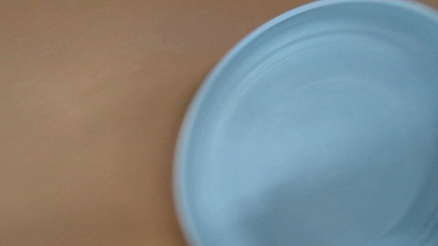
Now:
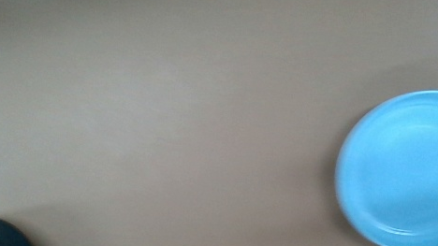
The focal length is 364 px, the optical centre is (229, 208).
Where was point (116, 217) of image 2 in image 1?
out of view
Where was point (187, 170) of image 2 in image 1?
out of view
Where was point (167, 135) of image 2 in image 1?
out of view
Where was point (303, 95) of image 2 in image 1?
[75, 63]
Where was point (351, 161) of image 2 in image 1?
[199, 181]
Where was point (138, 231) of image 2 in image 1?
out of view
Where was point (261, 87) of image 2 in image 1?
out of view
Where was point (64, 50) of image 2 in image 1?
out of view
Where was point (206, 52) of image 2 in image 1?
out of view
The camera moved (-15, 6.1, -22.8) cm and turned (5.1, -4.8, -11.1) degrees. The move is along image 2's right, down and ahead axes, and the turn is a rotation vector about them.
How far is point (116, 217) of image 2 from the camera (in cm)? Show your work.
Same point in image 1: out of view, so can't triangulate
Estimated depth ≈ 52.3 cm
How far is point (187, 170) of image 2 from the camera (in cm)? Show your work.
Same point in image 1: out of view, so can't triangulate
Estimated depth ≈ 49.5 cm
